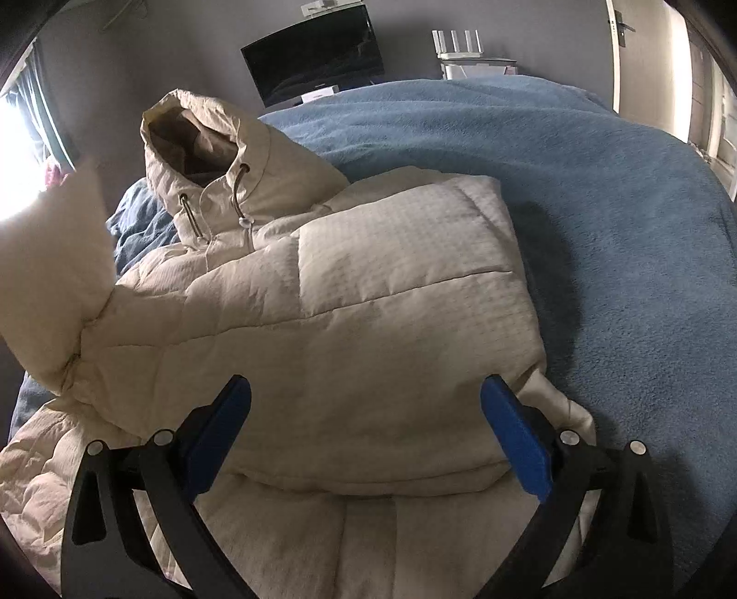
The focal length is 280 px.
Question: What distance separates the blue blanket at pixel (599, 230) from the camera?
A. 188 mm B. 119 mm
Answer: A

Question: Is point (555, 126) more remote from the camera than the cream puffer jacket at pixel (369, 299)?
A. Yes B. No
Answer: A

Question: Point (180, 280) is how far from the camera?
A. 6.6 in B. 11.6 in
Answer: B

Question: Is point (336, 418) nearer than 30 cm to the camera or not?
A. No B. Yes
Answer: B

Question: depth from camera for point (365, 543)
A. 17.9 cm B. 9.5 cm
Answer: B

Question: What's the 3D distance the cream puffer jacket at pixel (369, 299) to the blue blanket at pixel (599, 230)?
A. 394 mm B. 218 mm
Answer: B

